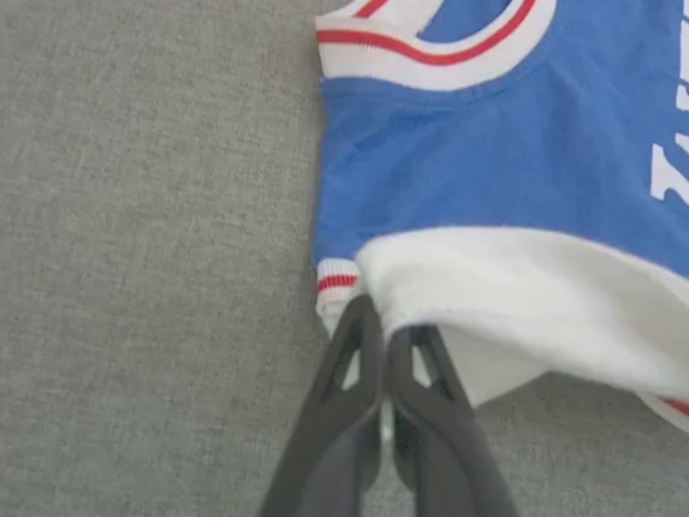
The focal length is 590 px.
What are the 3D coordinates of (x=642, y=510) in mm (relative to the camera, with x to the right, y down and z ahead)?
(101, 85, 191)

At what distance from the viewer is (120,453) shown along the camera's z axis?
15.9 cm

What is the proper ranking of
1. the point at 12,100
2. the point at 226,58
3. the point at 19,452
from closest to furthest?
the point at 19,452 → the point at 12,100 → the point at 226,58

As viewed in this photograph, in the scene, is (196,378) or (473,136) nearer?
(196,378)

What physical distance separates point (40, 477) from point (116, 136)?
103 mm

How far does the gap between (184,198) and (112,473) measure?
83 mm

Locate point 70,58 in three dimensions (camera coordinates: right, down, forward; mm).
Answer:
(-90, -66, 195)

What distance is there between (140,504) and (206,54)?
147mm

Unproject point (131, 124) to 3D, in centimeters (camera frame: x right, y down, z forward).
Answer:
(-6.8, -4.3, 19.1)

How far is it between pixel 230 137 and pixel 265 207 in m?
0.027

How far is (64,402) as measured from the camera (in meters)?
0.159

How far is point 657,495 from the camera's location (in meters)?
0.194

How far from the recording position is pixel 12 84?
18.7cm

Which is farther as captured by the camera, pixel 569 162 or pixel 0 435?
pixel 569 162

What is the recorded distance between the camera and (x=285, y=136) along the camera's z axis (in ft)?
0.667

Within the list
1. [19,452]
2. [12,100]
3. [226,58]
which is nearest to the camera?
[19,452]

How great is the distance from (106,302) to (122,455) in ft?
0.142

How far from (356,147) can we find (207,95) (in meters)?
0.053

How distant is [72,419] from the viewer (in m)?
0.158

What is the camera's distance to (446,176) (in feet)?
0.689

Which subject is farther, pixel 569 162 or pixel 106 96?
pixel 569 162

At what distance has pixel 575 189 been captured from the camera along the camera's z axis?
221 millimetres

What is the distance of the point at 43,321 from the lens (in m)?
0.165
